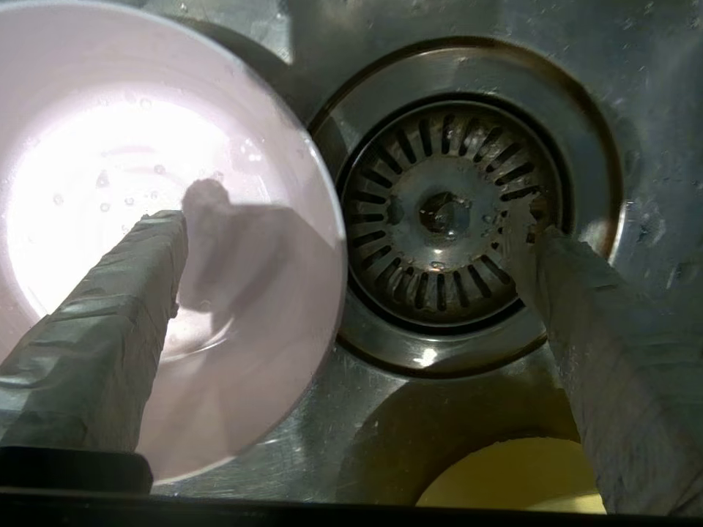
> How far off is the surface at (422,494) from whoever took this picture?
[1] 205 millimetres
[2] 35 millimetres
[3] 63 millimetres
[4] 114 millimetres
[1]
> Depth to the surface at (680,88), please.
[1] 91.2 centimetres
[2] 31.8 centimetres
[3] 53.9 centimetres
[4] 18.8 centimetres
[4]
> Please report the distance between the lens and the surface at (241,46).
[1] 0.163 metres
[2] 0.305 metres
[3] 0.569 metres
[1]
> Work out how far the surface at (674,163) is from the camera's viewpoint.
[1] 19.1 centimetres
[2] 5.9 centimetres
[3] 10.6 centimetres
[1]
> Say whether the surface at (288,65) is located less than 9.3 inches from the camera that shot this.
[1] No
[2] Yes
[2]
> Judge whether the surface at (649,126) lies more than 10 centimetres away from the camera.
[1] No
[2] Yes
[2]
